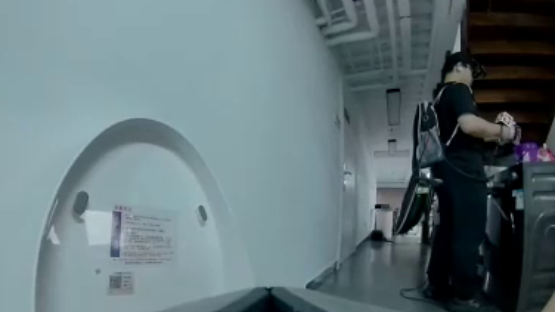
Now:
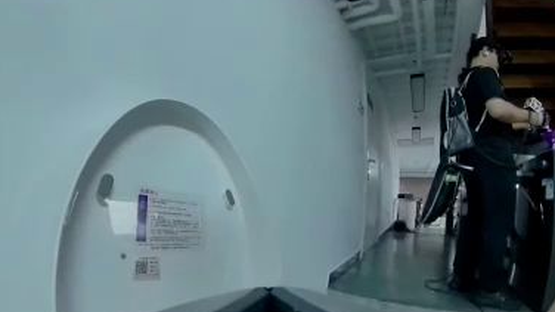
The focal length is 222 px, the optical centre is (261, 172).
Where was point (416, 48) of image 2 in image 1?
[393, 64]
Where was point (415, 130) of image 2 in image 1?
[391, 143]
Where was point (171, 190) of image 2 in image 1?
[145, 205]
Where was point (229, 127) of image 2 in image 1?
[204, 143]
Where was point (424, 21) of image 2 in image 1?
[400, 38]
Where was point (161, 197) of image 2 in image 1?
[135, 213]
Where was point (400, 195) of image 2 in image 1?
[377, 206]
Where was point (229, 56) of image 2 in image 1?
[206, 73]
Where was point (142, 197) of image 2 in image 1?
[116, 213]
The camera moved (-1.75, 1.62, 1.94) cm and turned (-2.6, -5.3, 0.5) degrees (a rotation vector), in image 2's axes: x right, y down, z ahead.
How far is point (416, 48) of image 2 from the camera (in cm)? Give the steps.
Same point in image 1: (393, 64)
Lens distortion: too large to triangulate
Depth by eye ≈ 211.0 cm
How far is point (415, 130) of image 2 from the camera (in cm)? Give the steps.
Same point in image 1: (391, 143)
Lens distortion: too large to triangulate
Depth by eye ≈ 419.1 cm
